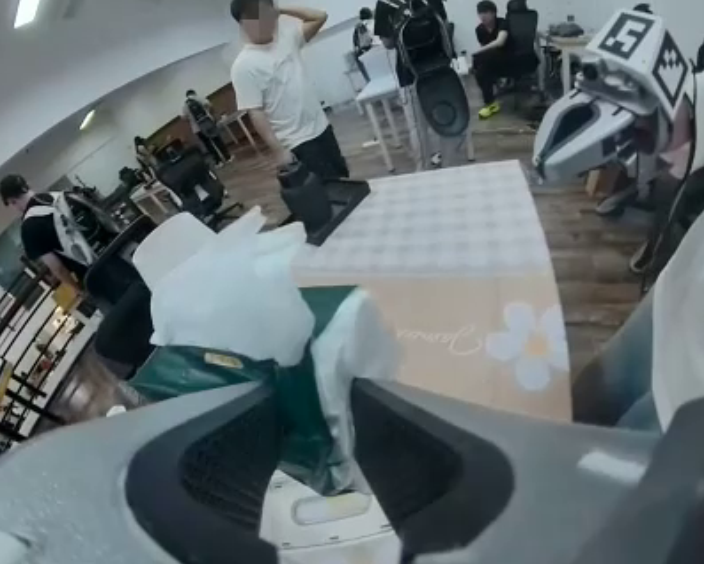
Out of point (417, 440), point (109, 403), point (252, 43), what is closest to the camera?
point (417, 440)

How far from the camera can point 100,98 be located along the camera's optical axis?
1964 mm

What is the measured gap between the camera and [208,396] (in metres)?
0.076

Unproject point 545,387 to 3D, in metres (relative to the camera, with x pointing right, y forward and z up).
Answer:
(0.323, 0.397, -0.181)

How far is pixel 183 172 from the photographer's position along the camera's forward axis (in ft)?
7.016

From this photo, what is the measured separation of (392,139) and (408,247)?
2633mm

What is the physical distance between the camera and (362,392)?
3.73 inches

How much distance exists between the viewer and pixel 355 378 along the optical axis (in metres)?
0.103

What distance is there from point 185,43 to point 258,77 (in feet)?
12.194

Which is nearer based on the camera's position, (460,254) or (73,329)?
(460,254)

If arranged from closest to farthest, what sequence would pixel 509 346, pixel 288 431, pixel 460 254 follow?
pixel 288 431 < pixel 509 346 < pixel 460 254

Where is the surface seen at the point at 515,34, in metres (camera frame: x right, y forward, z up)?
(1.767, 1.874, 2.432)

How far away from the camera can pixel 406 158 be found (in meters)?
2.471

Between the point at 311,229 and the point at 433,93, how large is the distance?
106.9cm

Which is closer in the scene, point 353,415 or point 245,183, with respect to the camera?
point 353,415

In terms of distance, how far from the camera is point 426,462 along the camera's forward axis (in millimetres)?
69

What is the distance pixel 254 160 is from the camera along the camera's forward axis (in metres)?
4.155

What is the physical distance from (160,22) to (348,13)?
293.3 centimetres

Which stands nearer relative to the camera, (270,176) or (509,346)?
(509,346)

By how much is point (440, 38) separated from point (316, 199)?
1195 mm

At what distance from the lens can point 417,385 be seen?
0.478 m

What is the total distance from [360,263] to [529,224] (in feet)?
1.466

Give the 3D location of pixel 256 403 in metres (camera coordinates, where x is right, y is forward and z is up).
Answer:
(-0.030, 0.081, -0.040)
